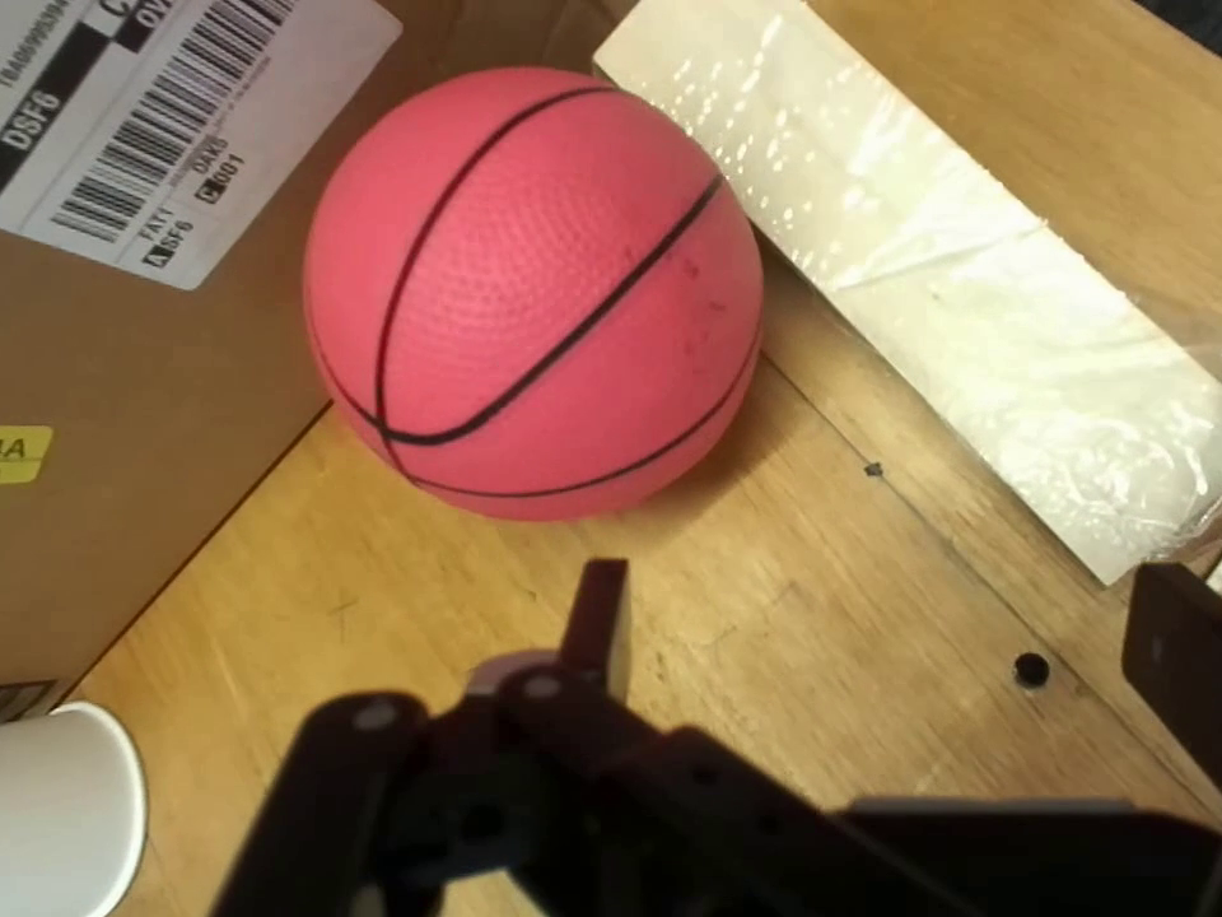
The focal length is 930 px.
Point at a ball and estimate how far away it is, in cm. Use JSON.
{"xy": [539, 294], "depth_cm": 19.2}
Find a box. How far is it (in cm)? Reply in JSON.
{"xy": [155, 381], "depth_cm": 29.9}
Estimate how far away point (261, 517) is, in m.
0.37
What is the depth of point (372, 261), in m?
0.20
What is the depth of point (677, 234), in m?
0.20
